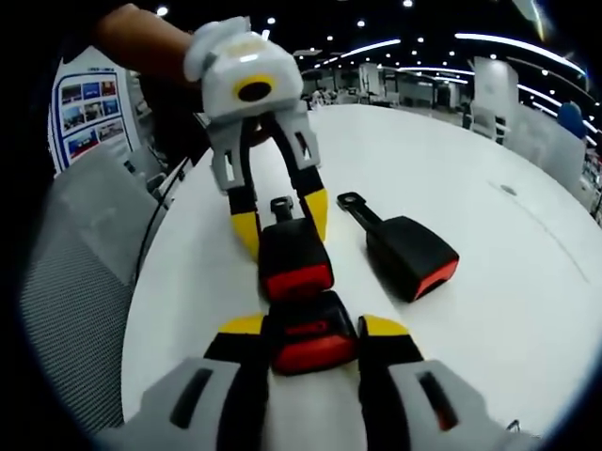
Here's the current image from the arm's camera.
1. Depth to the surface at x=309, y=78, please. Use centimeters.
498 cm
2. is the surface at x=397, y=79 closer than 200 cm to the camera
no
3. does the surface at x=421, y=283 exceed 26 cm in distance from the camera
no
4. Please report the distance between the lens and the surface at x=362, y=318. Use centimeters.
10 cm
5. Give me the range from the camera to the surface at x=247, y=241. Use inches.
6 in
